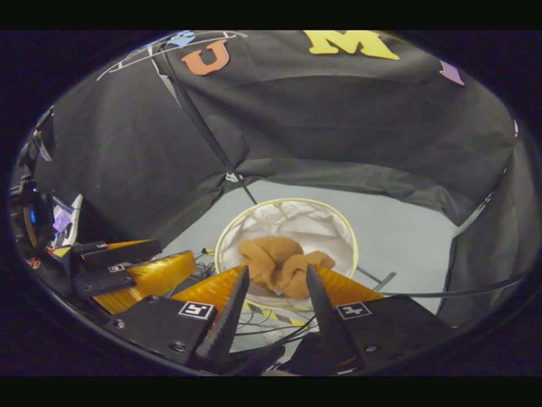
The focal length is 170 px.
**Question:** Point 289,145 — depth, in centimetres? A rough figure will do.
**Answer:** 105

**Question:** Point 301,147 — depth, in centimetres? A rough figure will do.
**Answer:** 104

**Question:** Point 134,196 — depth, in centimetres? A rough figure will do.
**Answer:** 95

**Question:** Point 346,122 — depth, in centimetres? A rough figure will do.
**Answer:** 71

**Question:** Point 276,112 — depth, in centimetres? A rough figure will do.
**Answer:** 82

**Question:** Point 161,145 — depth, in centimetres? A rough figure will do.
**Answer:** 81

